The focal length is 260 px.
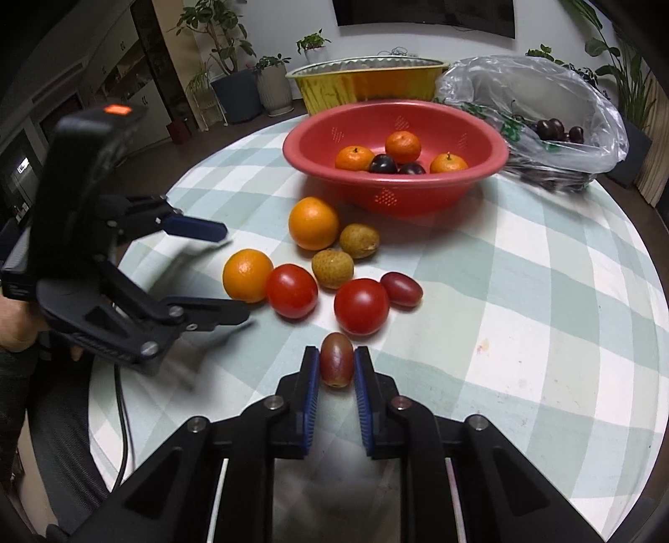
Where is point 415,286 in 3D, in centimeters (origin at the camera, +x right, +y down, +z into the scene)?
(4.7, -0.2, 14.5)

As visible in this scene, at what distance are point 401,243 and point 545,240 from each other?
133 mm

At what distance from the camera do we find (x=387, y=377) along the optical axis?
9.9 centimetres

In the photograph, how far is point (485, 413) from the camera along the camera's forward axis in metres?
0.11

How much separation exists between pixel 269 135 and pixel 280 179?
0.590 ft

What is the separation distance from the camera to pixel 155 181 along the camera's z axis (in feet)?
5.54

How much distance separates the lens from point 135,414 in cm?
13.4

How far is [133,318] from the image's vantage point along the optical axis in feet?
0.33

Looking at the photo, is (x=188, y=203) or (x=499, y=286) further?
(x=188, y=203)

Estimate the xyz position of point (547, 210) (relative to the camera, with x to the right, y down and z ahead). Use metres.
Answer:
(0.213, -0.080, 0.183)

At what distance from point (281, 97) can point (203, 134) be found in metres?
1.05

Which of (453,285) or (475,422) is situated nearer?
(475,422)

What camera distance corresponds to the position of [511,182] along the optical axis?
0.21 metres

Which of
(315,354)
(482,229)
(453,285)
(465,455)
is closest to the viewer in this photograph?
(465,455)

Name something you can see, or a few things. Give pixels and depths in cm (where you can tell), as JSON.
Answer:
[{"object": "small oval reddish-brown fruit", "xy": [335, 359], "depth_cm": 12.1}, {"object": "clear plastic bag", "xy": [586, 125]}]

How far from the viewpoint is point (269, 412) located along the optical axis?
0.07 m

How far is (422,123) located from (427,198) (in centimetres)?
14.9

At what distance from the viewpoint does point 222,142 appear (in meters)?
1.78
